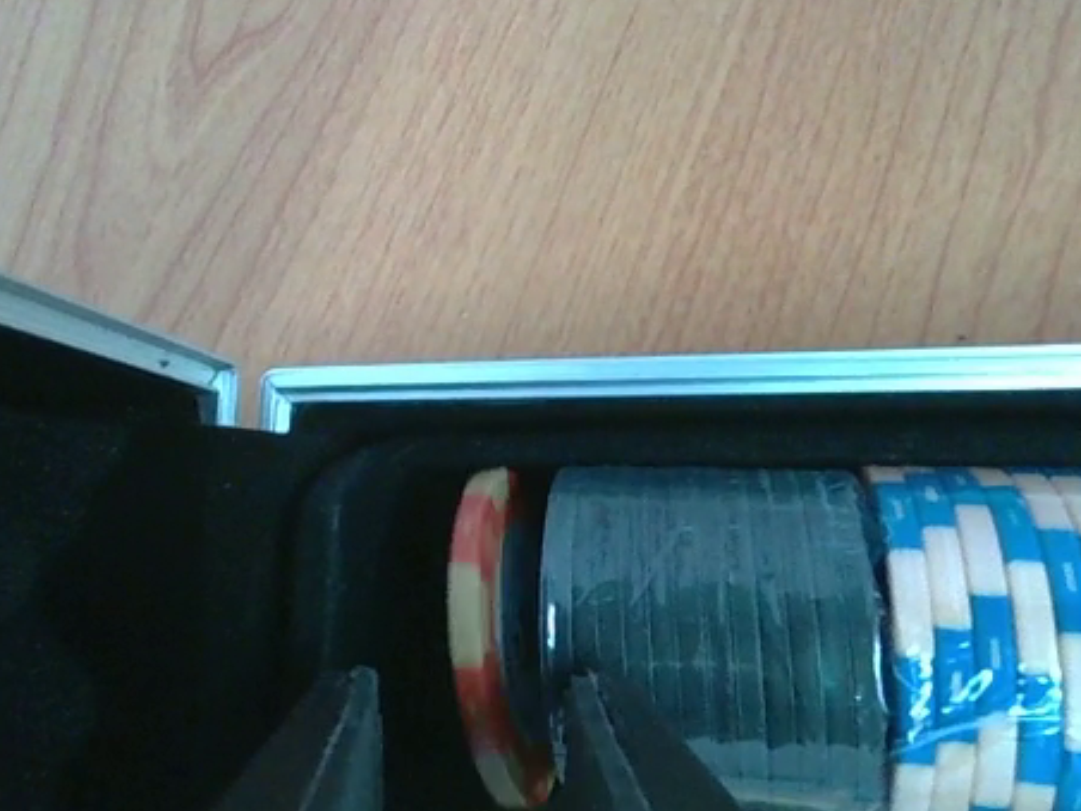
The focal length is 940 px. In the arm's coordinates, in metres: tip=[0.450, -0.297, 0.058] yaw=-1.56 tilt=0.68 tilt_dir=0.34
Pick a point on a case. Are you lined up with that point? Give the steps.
Case: pixel (228, 563)
Going straight down, the gripper lands at: (489, 728)
Gap right in the image ≈ -0.032 m
Gap up in the image ≈ 0.017 m
Image right, in the arm's axes = (cos(yaw), sin(yaw)) = (cos(-1.56), sin(-1.56)) = (0.011, -1.000)
Image up, in the arm's axes = (-sin(yaw), cos(yaw)) = (1.000, 0.011)
Move = gap right × image right + gap up × image up = -0.032 × (0.011, -1.000) + 0.017 × (1.000, 0.011) = (0.017, 0.032) m
Target = tip + move = (0.450, -0.297) + (0.017, 0.032) = (0.467, -0.265) m
Length of the move = √(0.017² + 0.032²) = 0.036 m
Lined up (within 0.02 m)? 0.036 ≥ 0.02, so no
